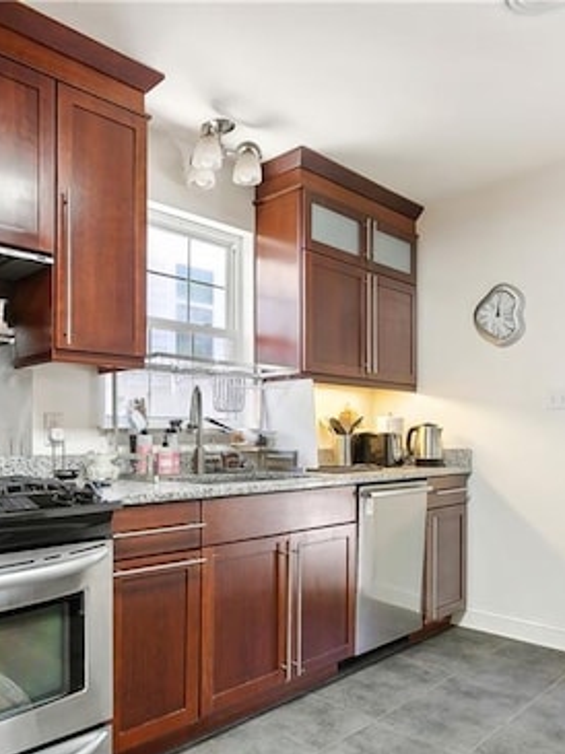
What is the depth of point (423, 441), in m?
3.570
